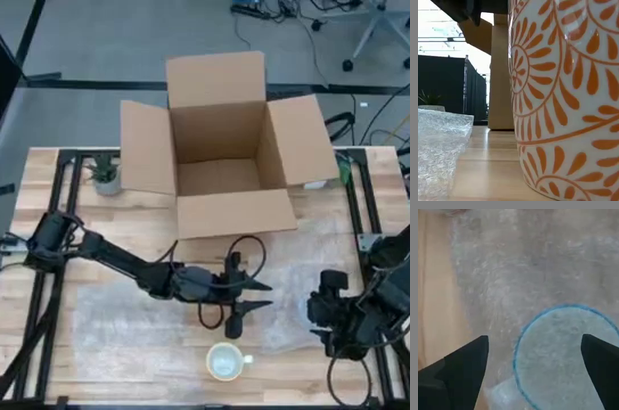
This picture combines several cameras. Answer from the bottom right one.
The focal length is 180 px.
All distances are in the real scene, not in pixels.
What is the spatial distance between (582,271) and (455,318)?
0.587 ft

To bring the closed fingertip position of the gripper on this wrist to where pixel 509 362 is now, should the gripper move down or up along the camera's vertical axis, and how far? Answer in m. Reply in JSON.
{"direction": "down", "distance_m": 0.048}

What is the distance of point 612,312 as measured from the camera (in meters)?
0.234

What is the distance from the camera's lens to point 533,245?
245 millimetres

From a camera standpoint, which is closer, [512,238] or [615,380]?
[615,380]

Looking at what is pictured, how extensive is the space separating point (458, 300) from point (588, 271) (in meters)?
0.176

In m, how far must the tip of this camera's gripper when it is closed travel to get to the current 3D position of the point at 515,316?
0.126

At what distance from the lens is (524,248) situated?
244mm

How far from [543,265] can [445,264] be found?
132 mm

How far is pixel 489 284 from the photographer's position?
0.240 metres

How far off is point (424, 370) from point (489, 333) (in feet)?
0.555

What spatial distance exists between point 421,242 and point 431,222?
33mm

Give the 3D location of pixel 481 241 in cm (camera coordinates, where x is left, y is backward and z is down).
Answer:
(5.1, -24.6, -9.2)

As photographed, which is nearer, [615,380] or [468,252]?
[615,380]

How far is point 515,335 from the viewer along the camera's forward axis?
0.231m

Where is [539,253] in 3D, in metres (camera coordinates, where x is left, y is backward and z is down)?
(-0.029, -0.243, -0.075)

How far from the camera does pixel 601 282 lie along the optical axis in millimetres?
238

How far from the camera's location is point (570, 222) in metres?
0.248

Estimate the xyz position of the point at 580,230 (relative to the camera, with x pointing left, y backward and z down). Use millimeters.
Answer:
(-84, -247, -108)

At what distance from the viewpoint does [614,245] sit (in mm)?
244

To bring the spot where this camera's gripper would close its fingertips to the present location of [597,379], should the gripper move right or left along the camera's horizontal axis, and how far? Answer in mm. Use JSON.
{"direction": "right", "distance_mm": 29}

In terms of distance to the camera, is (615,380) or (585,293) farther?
(585,293)

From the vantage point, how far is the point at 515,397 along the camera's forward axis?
0.727 feet

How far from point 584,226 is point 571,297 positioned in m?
0.102

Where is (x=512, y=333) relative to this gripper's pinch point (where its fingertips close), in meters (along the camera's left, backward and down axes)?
(0.017, -0.122, 0.011)
